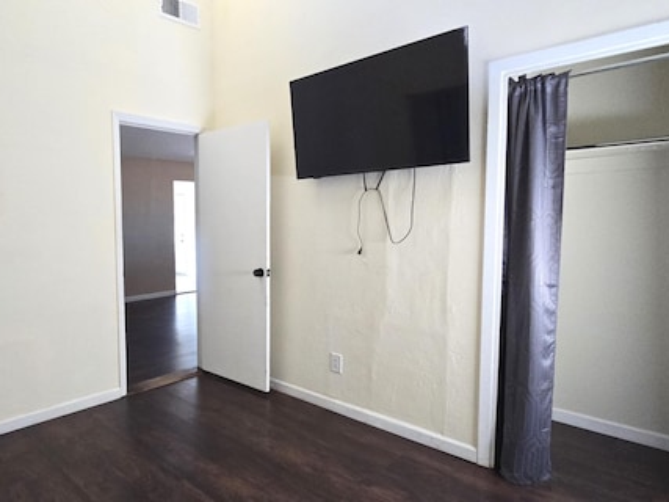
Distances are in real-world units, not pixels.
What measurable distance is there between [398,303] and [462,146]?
966 mm

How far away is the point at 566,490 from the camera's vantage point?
2272 millimetres

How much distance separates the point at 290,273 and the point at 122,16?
6.98 ft

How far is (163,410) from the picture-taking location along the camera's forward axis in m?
2.88

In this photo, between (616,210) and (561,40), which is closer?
(561,40)

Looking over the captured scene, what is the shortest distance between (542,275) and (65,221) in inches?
108

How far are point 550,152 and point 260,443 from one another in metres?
2.12

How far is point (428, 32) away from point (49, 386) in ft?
10.3

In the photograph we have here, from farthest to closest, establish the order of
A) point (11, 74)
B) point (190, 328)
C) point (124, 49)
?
point (190, 328), point (124, 49), point (11, 74)

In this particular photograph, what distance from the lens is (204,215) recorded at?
348cm

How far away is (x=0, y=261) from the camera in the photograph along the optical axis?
2.39 m

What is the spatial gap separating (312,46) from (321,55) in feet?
0.37

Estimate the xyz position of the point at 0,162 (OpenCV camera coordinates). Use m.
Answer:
(-1.95, -0.52, 2.37)

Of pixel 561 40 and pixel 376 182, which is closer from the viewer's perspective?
pixel 561 40

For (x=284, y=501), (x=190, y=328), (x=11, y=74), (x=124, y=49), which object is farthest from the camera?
(x=190, y=328)

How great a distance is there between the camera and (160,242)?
682cm

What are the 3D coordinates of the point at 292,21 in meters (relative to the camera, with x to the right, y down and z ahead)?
(-0.31, -1.58, 3.07)

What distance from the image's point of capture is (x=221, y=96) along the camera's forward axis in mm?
3492

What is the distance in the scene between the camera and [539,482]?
2.32m

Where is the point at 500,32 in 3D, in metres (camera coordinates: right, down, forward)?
(0.80, -1.08, 2.34)

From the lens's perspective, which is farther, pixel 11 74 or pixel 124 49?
pixel 124 49

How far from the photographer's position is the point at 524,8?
2270mm

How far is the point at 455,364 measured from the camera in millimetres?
2532
